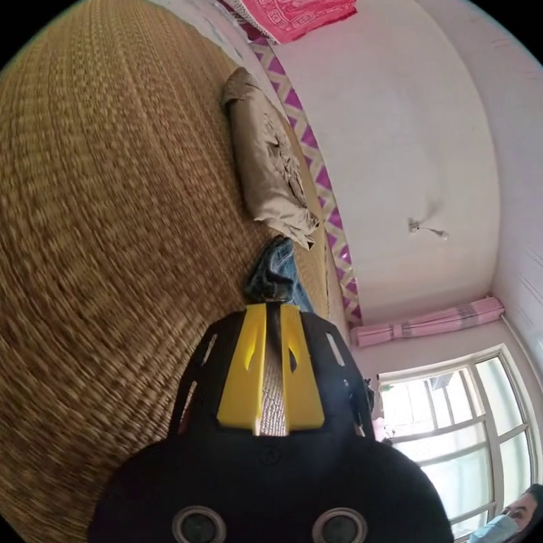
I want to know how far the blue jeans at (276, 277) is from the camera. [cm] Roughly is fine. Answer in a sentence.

The blue jeans at (276, 277) is at a depth of 26 cm.

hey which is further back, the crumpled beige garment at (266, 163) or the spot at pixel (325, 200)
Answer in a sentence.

Looking at the crumpled beige garment at (266, 163) and the spot at pixel (325, 200), the one further back is the spot at pixel (325, 200).

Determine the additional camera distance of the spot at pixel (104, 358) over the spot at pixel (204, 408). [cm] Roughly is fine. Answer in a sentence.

From the camera, the spot at pixel (104, 358) is more distant than the spot at pixel (204, 408) by 2 cm.

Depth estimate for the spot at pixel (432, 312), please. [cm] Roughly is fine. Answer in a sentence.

The spot at pixel (432, 312) is at a depth of 247 cm.

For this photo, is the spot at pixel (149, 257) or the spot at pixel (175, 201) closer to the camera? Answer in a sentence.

Of the spot at pixel (175, 201) and the spot at pixel (149, 257), the one nearer the lens is the spot at pixel (149, 257).

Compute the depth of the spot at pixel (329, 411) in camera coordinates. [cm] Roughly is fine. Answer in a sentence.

The spot at pixel (329, 411) lies at roughly 6 cm from the camera.

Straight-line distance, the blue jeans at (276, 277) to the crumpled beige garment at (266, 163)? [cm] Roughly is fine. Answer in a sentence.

A straight line from the blue jeans at (276, 277) to the crumpled beige garment at (266, 163) would be 20 cm long.

